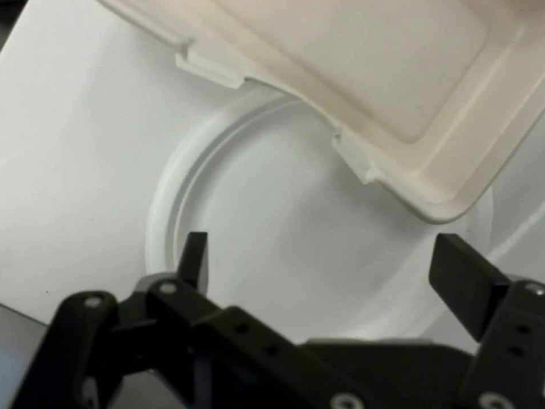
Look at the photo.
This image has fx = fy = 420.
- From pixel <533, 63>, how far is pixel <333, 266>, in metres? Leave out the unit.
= 0.167
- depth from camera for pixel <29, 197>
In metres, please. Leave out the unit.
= 0.246
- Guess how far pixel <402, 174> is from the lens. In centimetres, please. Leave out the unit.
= 24.0
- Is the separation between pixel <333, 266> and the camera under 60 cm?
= yes
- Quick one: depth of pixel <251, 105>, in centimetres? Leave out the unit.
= 23.4
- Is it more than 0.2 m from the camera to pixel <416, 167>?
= yes
